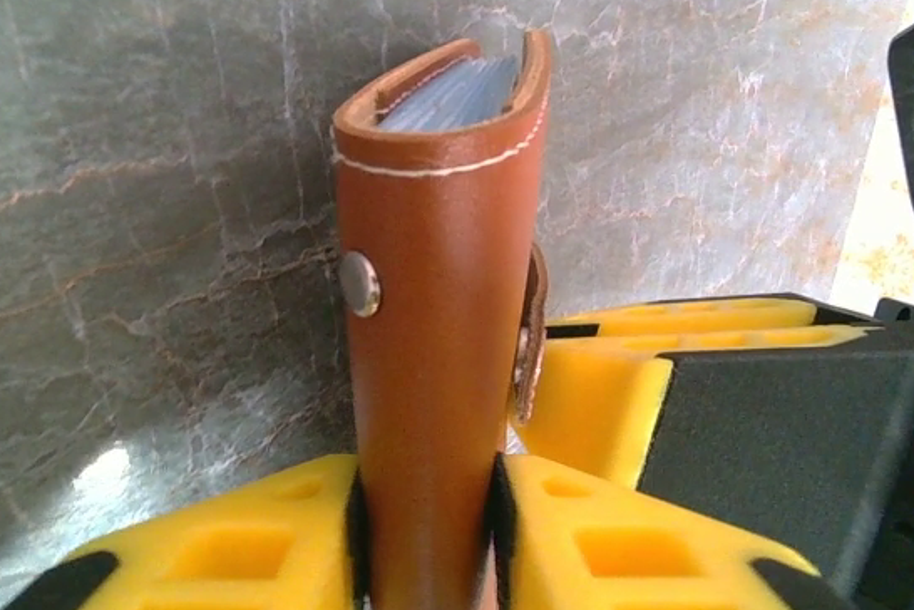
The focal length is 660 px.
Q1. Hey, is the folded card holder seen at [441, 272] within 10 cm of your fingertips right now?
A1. Yes

